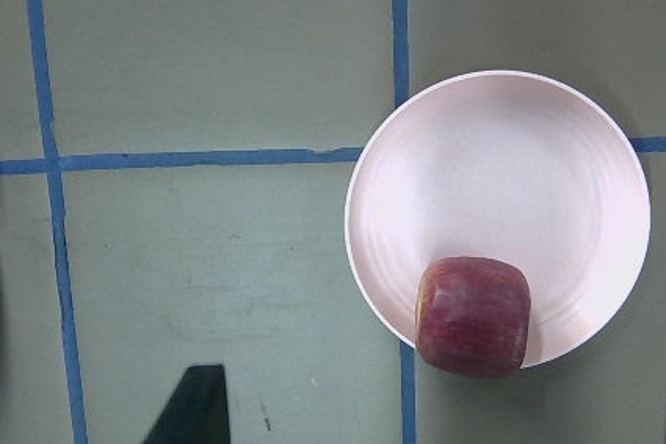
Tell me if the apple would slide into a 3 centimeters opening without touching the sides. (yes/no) no
